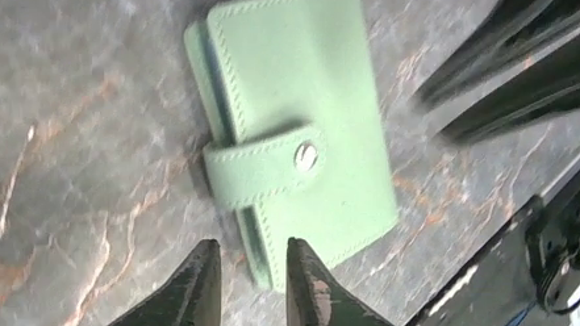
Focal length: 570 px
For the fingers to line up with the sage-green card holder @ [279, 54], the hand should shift 1.0 centimetres right.
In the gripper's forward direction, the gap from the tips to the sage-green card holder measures 7.6 centimetres.
